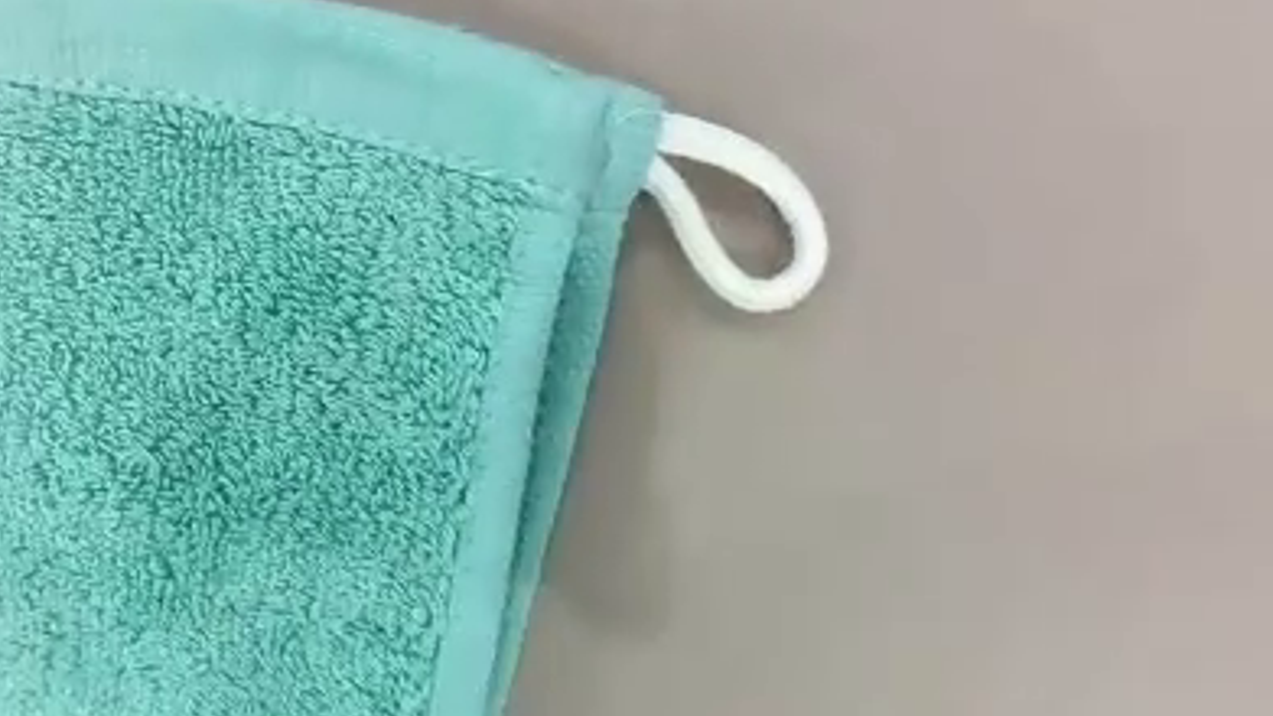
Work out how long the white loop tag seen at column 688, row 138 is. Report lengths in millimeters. 29 millimetres
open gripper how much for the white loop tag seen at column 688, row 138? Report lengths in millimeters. 18 millimetres
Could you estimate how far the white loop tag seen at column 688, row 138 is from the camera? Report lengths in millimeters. 149 millimetres
